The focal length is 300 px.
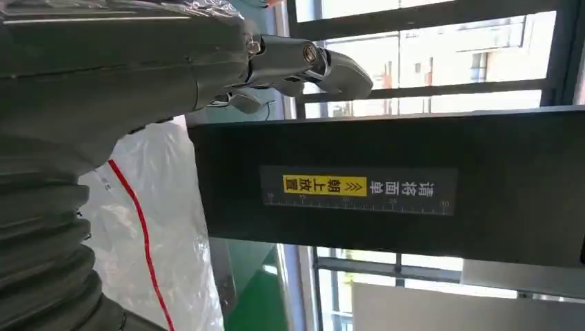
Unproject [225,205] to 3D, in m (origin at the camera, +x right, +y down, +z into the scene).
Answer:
(-0.079, 0.041, 0.322)

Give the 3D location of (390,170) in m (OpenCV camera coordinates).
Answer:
(0.079, 0.003, 0.253)

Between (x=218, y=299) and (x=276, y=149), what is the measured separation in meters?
0.217

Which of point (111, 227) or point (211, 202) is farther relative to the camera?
point (211, 202)

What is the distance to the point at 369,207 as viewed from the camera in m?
0.269

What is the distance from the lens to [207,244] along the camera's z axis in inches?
13.59

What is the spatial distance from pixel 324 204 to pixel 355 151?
6.0 centimetres

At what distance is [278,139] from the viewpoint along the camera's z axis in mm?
280

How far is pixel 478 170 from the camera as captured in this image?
0.232m

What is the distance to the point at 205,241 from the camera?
0.341 m

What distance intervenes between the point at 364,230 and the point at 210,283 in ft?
0.655

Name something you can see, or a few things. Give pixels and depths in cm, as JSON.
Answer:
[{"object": "yellow label", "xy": [324, 185], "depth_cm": 27.7}]

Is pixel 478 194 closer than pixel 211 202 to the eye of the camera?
Yes

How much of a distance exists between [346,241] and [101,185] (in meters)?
0.213

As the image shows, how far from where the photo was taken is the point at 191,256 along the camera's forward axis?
0.318 metres

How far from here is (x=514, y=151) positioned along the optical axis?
221 mm

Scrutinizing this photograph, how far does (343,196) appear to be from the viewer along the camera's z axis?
10.77 inches
